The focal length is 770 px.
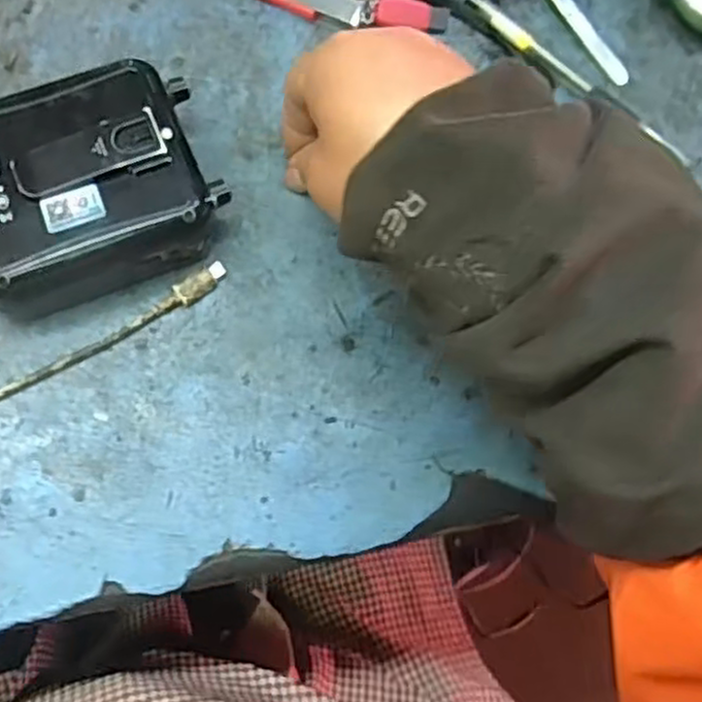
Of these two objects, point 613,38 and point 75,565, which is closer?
point 75,565

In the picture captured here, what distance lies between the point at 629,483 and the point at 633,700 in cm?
10.3

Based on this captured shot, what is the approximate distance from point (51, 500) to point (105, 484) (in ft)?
0.08

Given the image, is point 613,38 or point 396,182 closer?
point 396,182

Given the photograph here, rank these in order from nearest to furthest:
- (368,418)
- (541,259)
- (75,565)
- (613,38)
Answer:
(541,259) < (75,565) < (368,418) < (613,38)

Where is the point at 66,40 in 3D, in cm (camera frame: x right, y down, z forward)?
(-15.3, -16.8, 39.0)

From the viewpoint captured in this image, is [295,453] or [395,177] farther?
[295,453]

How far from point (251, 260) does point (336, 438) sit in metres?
0.10

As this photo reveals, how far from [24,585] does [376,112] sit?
24.1 cm

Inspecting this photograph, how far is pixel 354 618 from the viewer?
57.2 cm

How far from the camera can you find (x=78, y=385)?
340 mm

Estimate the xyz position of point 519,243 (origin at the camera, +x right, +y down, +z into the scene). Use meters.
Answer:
(0.055, -0.036, 0.259)

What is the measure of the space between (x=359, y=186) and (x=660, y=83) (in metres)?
0.24

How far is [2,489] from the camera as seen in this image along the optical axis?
32.3 cm

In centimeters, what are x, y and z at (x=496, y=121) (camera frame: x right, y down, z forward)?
(4.8, -7.7, 26.0)

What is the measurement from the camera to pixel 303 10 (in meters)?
0.41

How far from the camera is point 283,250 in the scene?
0.38m

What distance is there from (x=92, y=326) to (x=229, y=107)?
0.14 m

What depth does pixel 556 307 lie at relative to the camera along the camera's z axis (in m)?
0.26

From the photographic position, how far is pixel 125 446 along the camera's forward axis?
0.34 metres

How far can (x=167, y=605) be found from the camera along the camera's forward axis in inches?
22.85

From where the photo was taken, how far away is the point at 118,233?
1.045 ft

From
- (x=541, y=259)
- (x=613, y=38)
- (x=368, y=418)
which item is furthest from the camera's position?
(x=613, y=38)
